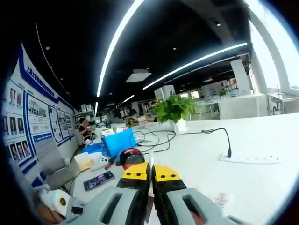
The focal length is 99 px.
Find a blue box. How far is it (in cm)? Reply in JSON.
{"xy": [120, 141], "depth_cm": 63.9}
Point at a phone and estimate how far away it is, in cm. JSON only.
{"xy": [98, 180], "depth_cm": 31.8}
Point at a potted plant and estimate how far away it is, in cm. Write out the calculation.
Position in the image: (175, 110)
Edge pixels: (158, 102), (187, 118)
Span in pixels = sqrt((187 - 158)^2 + (118 - 102)^2) = 33 px
Actual span: about 27.1 cm
Depth = focal length * actual span / span in pixels = 99 * 27.1 / 33 = 81.3 cm
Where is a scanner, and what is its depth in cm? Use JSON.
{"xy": [132, 156], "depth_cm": 30.8}
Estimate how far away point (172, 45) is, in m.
2.367
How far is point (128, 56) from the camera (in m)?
2.610
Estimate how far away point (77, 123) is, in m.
4.365
